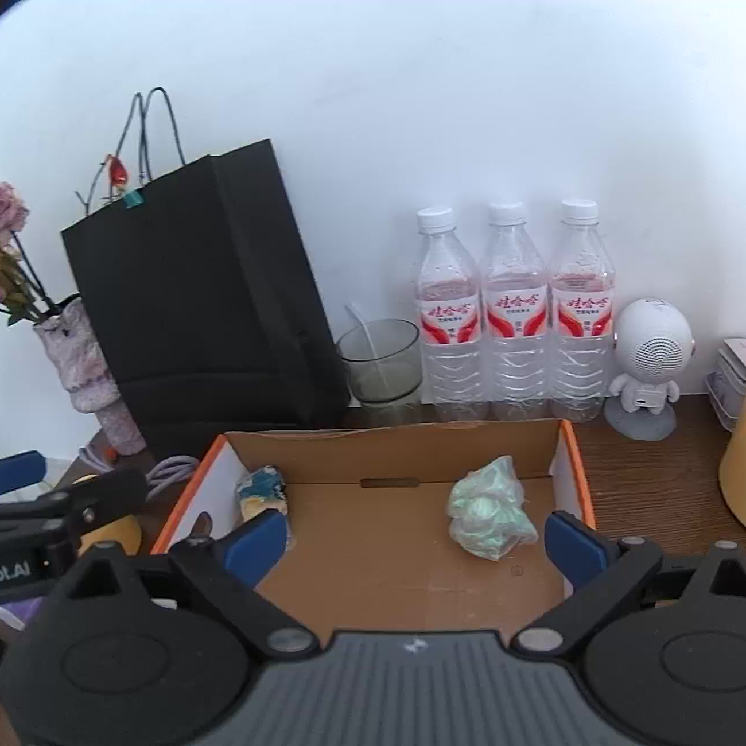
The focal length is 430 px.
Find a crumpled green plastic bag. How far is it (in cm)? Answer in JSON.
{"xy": [490, 514], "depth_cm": 30.9}
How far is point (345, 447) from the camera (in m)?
0.389
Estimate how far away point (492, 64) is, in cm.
27.1
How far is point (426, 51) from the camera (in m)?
0.271
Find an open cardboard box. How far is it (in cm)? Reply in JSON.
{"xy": [393, 454], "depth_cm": 38.5}
